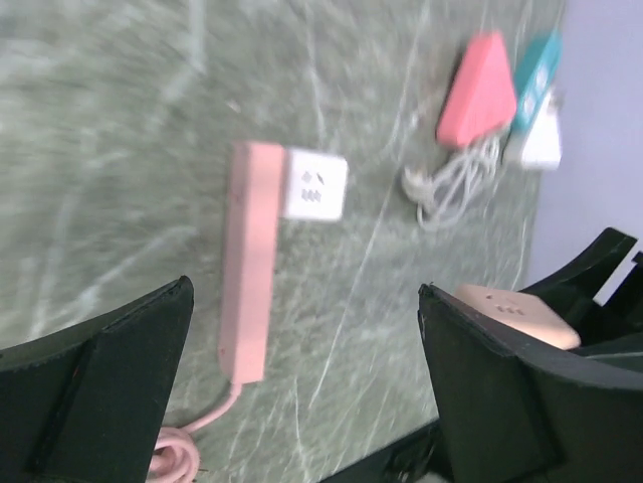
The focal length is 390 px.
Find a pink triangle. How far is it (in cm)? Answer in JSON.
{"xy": [480, 105], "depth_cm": 48.3}
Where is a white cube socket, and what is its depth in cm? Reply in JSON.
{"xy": [317, 175], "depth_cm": 32.0}
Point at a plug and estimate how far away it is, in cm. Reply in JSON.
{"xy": [518, 311], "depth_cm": 24.5}
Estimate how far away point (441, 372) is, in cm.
12.1
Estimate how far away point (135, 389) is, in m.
0.105
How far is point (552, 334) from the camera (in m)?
0.233
